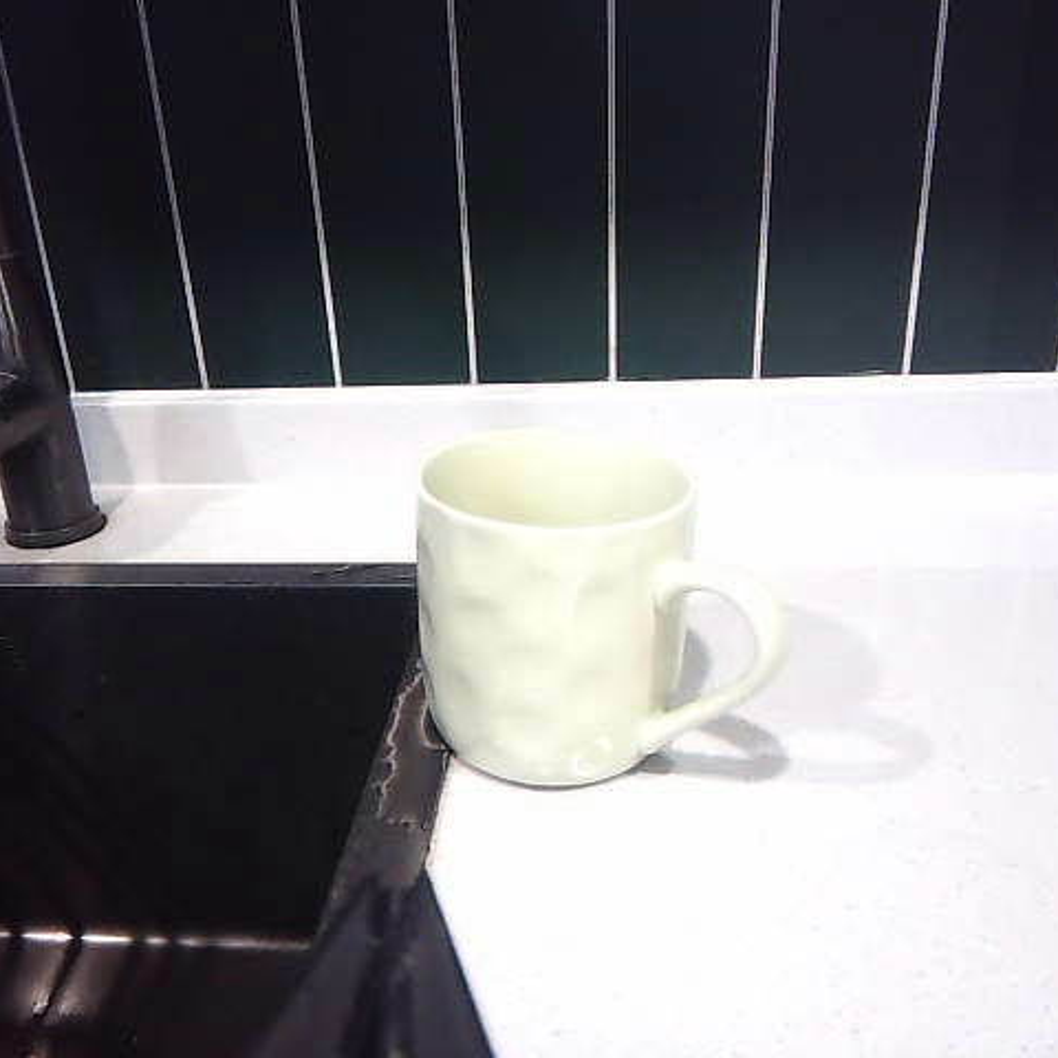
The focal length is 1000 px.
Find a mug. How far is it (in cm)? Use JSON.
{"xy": [556, 607], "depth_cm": 28.7}
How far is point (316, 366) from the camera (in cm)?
56.9
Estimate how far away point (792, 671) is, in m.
0.379
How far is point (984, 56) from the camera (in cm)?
47.8
